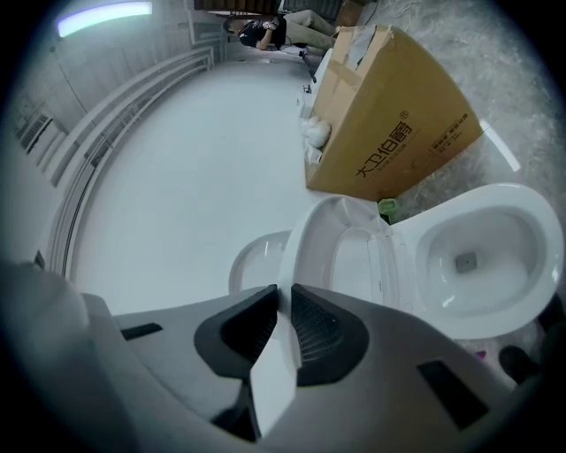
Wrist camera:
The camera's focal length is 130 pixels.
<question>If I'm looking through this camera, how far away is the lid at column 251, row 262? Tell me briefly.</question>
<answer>The estimated depth of the lid at column 251, row 262 from the camera is 46.3 centimetres.</answer>
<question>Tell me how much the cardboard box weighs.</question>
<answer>I can't tell the cardboard box's weight from the photo.</answer>
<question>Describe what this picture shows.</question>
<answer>A wide-angle view from behind a gripper with black fingertips shows a white toilet with its lid raised, a cardboard box with dark printing, a white surface and a person seated in the background.</answer>
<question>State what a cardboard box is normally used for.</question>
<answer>A cardboard box is normally used for packing, storing or shipping things.</answer>
